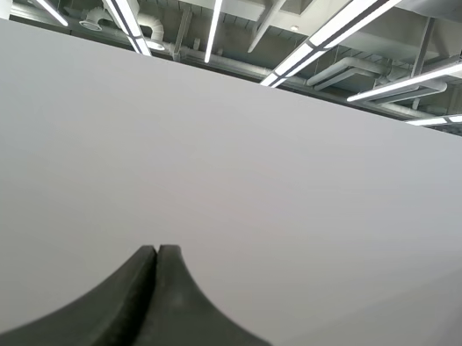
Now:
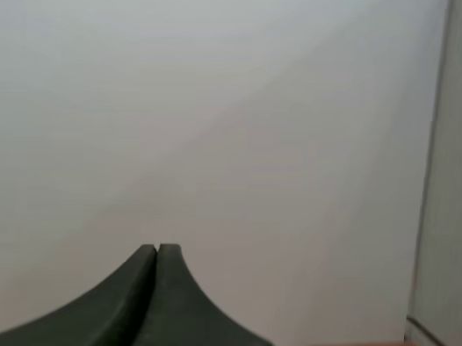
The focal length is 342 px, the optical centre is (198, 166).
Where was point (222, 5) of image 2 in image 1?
[249, 254]
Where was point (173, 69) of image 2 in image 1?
hidden
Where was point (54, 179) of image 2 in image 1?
out of view
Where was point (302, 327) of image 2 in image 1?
out of view
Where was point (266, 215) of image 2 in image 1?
out of view
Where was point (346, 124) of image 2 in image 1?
out of view
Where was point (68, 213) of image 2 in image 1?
out of view
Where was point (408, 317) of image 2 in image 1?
out of view
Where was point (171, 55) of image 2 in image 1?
hidden
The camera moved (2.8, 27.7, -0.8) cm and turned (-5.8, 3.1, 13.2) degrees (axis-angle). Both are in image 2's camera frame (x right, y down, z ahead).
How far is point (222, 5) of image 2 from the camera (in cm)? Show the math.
Same point in image 1: (249, 254)
Lens distortion: small
Corrected for the turn = (249, 254) rotated by (5.8, -3.1, -13.2) degrees = (244, 206)
Disparity in y = 206 - 5 = 201 px
Pixels from centre = 206 - 166 = 40 px
Depth = (focal length * move down - pixels from centre * move ahead) / disparity = (342 * 27.7 - 40 * (-0.8)) / 201 = (9473.4 - (-32)) / 201 = 9505.4 / 201 = 47.3 cm
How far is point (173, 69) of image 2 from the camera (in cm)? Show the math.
Same point in image 1: hidden, so can't triangulate
Depth: about 47.5 cm
